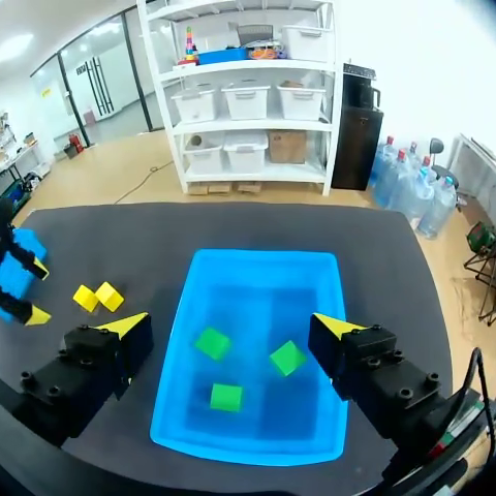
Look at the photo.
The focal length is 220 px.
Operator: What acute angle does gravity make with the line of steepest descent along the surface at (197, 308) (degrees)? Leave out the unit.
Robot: 2
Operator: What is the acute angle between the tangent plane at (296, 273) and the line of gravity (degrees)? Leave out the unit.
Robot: 0
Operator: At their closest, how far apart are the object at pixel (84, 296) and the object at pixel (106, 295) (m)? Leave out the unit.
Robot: 0.012
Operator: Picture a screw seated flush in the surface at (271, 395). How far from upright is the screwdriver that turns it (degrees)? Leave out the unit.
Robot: 0
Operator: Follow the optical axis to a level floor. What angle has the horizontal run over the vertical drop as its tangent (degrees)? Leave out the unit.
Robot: 39
